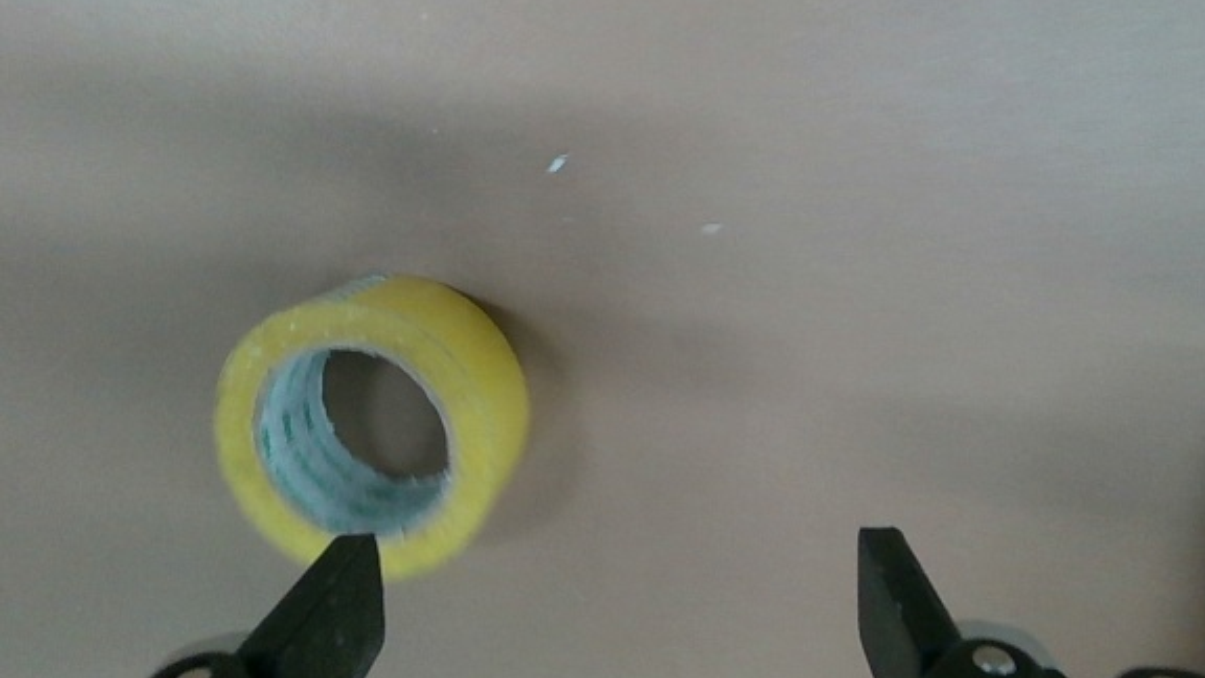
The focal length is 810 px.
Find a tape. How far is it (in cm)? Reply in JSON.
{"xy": [300, 486], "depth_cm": 31.7}
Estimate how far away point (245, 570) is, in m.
0.37
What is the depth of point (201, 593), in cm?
37.3
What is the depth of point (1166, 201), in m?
0.30
